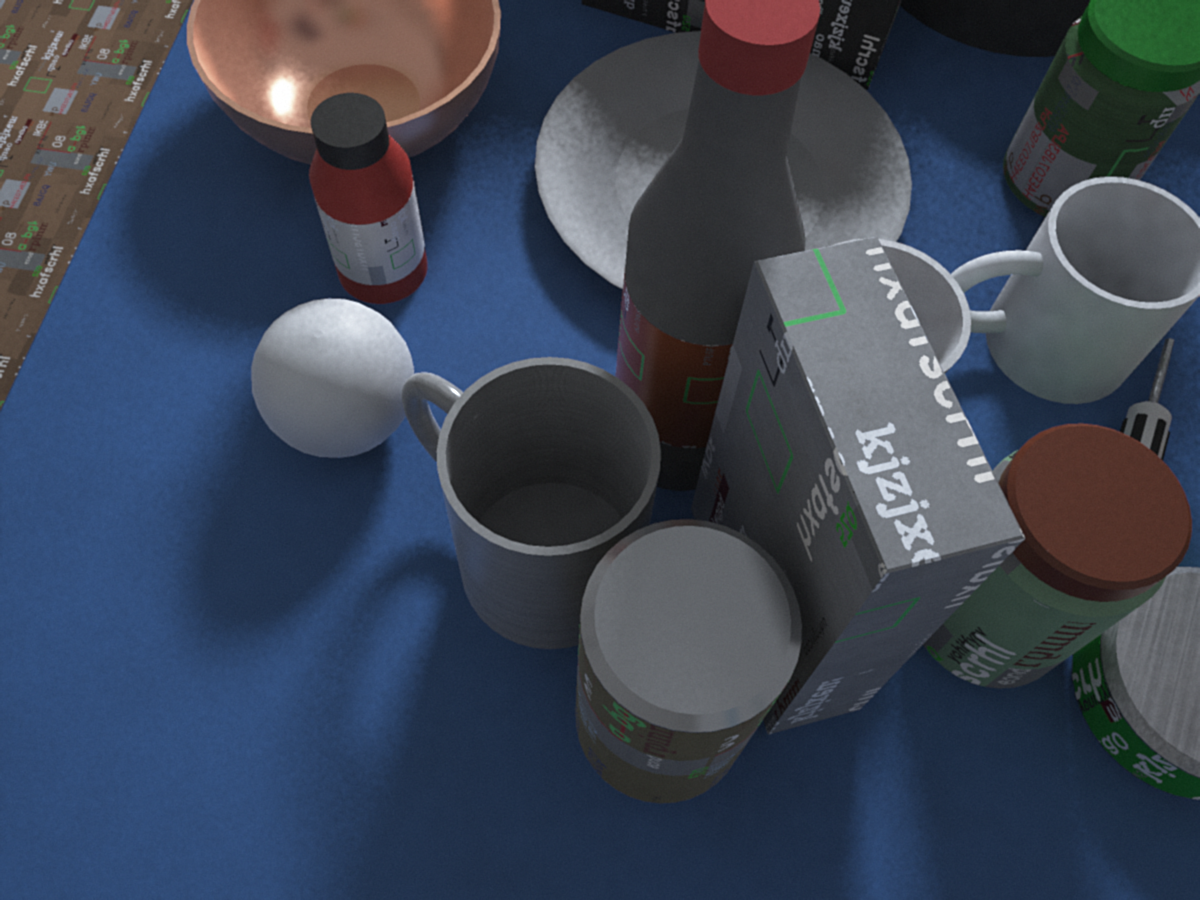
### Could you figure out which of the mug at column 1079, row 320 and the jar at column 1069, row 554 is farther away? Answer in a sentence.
The mug is the more distant one.

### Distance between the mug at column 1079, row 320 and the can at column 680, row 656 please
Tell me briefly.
Looks like 25.3 cm.

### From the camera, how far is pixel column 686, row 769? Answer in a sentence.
The depth is 35.1 cm.

